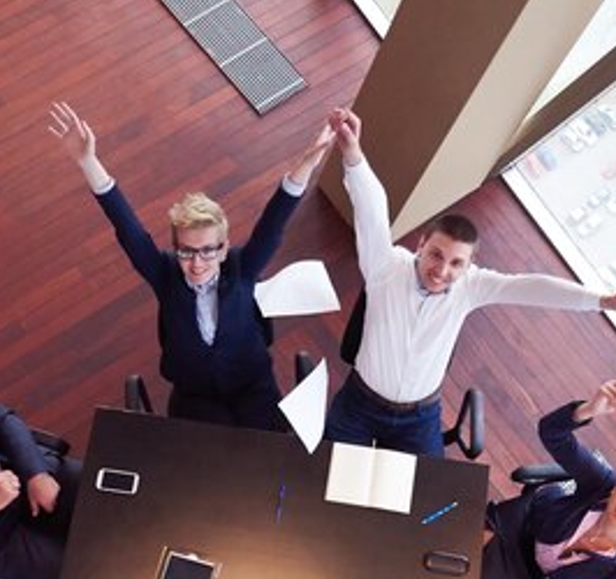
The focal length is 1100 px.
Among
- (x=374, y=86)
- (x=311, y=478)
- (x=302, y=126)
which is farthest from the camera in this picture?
(x=302, y=126)

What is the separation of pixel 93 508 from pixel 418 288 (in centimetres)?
115

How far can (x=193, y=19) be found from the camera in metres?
4.94

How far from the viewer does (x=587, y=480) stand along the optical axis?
3142 mm

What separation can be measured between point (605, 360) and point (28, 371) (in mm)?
2281

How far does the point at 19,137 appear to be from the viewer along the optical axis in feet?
14.9

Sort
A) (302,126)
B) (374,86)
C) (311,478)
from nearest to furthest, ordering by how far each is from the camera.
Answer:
(311,478)
(374,86)
(302,126)

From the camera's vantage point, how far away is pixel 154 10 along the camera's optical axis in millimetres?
4932

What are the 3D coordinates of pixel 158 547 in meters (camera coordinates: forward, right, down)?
(2.90, -0.40, 0.69)

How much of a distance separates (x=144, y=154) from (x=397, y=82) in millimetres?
1225

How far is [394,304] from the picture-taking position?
11.1ft

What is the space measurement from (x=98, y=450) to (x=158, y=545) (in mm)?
323

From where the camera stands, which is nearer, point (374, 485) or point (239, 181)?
point (374, 485)

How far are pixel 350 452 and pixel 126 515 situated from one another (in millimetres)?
650

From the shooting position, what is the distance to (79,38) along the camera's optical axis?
4.81 m

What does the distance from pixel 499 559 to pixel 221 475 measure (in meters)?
0.88

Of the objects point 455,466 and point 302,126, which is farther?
point 302,126

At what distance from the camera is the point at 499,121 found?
4132 mm

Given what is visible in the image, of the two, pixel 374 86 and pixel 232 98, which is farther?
pixel 232 98

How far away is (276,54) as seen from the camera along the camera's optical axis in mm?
4931

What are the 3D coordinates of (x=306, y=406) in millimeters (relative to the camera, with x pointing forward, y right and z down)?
(3000, -6, 319)

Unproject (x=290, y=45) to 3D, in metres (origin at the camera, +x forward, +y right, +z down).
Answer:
(4.98, -0.09, -1.07)

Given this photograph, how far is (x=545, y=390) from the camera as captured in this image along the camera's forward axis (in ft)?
14.6
